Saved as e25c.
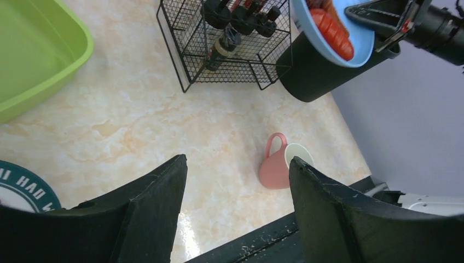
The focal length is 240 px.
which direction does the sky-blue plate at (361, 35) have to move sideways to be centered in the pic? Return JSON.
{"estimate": "left"}

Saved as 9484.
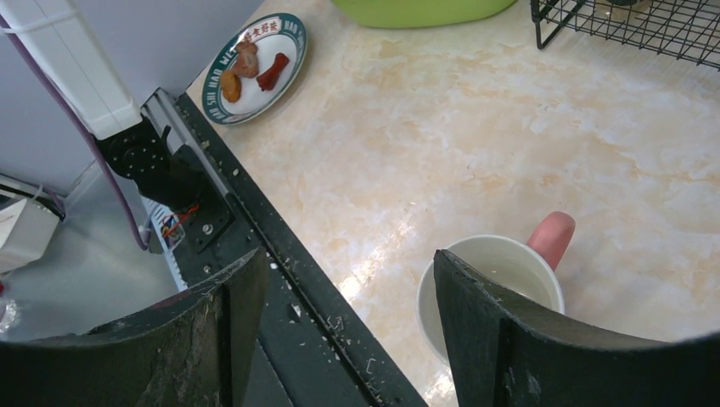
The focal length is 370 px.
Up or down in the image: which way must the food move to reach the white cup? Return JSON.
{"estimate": "down"}

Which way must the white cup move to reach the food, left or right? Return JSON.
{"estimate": "left"}

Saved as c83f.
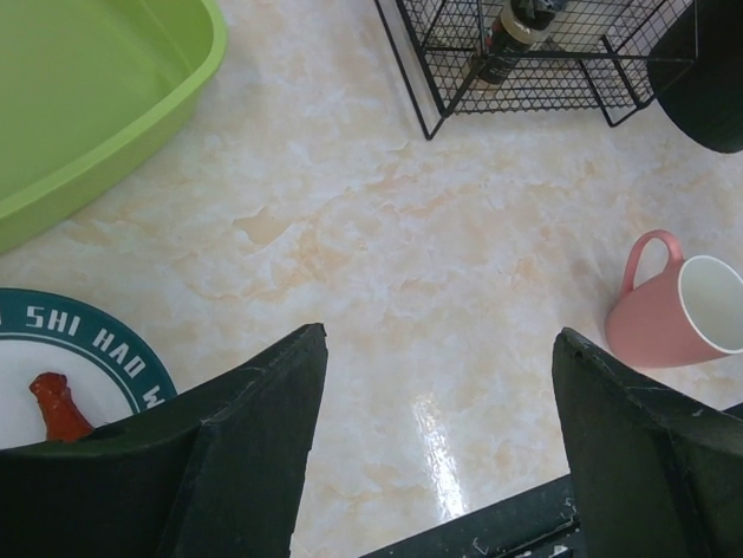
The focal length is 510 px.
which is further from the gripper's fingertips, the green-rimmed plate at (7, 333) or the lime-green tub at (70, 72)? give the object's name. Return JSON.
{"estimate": "lime-green tub"}

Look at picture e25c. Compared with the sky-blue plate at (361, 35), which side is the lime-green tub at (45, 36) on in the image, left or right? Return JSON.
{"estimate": "left"}

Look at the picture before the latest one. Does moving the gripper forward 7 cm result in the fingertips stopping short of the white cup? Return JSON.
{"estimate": false}

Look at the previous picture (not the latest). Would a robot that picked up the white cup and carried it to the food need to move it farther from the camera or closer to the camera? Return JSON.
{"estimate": "farther"}

